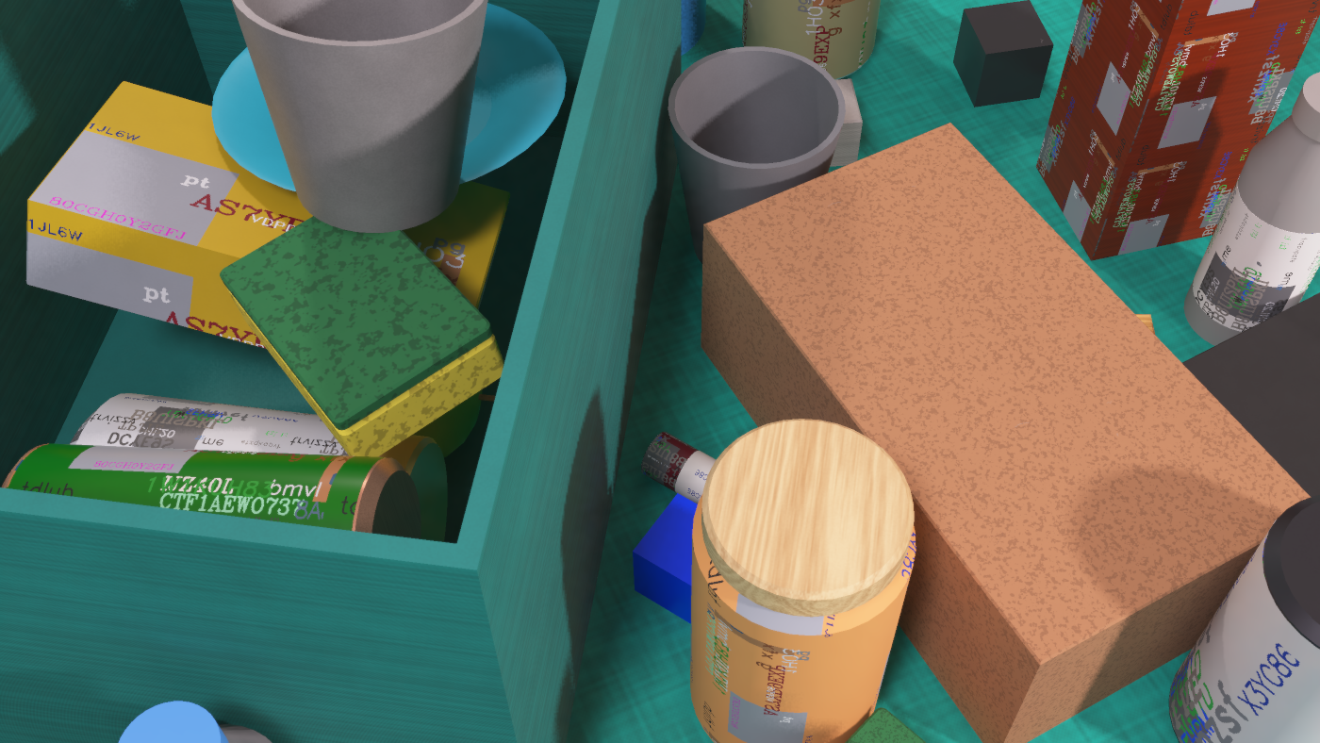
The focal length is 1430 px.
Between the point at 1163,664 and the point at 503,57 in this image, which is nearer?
the point at 1163,664

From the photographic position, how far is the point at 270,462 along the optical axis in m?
0.47

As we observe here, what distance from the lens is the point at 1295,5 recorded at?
0.60 meters

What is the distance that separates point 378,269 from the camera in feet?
1.70

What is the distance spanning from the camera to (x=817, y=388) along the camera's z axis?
1.851ft

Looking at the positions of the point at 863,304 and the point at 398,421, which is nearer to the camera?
the point at 398,421

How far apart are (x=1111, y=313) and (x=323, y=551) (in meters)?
0.35

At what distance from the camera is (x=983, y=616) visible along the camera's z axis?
509mm

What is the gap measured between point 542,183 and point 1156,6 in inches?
12.10

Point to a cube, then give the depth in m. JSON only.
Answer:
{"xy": [1002, 53], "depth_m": 0.743}

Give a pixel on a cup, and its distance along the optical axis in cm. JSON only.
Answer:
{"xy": [751, 127], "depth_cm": 69.5}

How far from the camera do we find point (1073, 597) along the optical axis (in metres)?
0.50

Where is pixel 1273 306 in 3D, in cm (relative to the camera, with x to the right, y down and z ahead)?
(27.6, -2.9, 64.3)

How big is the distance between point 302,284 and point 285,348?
0.100 feet

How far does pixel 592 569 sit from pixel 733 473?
139 millimetres

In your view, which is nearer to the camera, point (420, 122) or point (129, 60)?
point (420, 122)

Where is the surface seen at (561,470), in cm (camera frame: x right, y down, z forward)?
(-3.3, 3.3, 47.3)

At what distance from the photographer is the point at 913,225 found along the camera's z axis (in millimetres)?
603

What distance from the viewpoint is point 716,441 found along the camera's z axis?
25.32 inches
